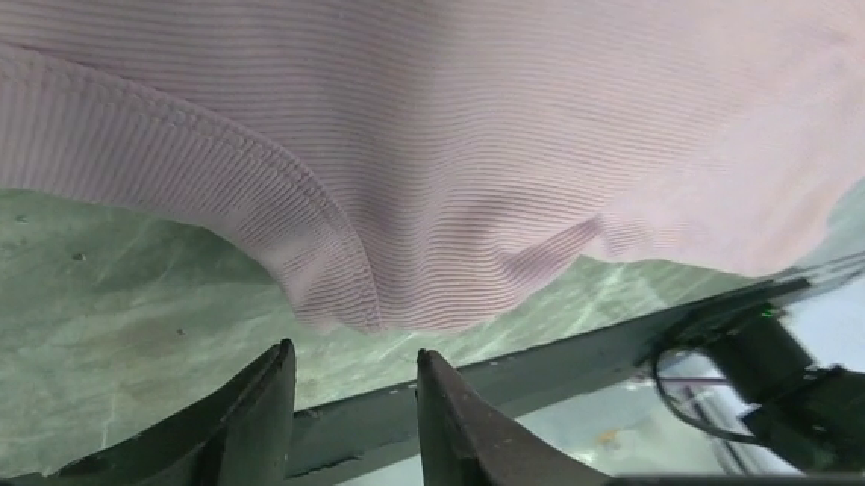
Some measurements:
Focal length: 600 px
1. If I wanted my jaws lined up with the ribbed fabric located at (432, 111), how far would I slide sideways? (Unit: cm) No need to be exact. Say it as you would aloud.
right: two centimetres
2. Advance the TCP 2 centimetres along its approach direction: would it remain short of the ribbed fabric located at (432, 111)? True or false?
true
